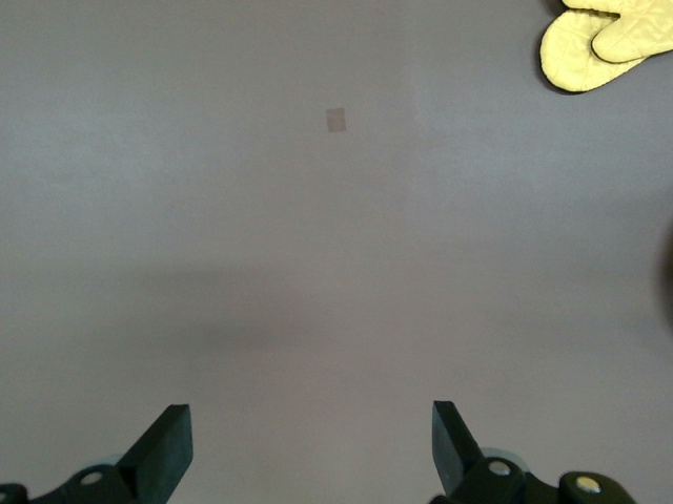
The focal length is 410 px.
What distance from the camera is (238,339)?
58.2 centimetres

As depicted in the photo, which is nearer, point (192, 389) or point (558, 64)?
point (558, 64)

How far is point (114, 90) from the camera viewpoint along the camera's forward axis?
53.7 centimetres

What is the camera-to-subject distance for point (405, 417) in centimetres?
59.1

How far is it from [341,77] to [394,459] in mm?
545

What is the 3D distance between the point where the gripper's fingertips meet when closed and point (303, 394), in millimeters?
450

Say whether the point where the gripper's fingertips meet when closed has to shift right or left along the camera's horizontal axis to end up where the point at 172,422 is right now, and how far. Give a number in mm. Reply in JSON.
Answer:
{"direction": "left", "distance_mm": 45}

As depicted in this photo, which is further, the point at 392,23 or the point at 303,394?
the point at 303,394

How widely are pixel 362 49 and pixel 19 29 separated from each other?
0.447 metres

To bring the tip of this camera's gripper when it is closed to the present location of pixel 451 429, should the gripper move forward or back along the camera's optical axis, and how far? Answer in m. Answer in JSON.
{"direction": "back", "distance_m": 0.039}

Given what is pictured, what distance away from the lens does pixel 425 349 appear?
0.575 m

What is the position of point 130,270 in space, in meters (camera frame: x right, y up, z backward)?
(-0.295, -0.020, -0.572)

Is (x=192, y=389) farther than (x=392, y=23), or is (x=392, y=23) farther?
(x=192, y=389)

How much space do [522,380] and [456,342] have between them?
110mm

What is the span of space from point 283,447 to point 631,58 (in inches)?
27.28

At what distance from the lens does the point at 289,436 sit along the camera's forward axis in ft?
1.974

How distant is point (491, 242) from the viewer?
21.65 inches

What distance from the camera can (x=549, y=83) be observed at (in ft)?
1.698

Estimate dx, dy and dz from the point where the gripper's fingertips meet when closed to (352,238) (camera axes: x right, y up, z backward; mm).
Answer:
(28, 86, -390)

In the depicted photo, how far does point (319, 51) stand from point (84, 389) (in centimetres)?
58.7

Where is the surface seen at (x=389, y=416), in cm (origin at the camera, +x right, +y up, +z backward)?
(7.2, -23.3, -59.2)

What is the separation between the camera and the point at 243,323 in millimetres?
578

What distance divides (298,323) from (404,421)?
21.2cm

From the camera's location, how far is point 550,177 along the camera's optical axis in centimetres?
53.5

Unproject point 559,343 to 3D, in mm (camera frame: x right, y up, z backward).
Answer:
(309, -123, -568)
